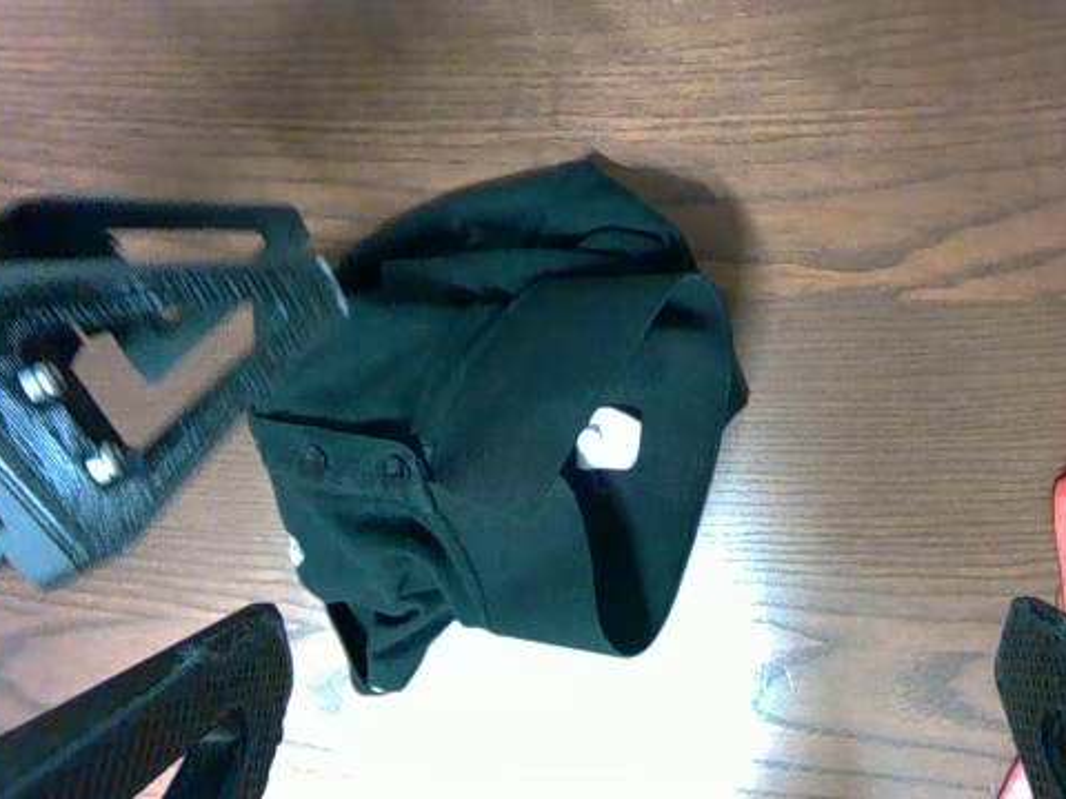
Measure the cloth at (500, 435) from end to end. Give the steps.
Actual size ≈ 21.6 cm
Edges: (276, 495), (737, 373)
Size in the image = √((737 - 276)² + (495 - 373)²) = 477 px
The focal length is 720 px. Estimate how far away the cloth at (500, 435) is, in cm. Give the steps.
Distance = focal length × actual size / size in the image = 720 × 21.6 / 477 = 32.6 cm
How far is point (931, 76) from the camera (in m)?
0.335
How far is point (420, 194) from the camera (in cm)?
36.4
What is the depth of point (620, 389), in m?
0.319
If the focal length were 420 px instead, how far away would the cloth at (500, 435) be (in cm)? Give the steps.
Distance = focal length × actual size / size in the image = 420 × 21.6 / 477 = 19.0 cm
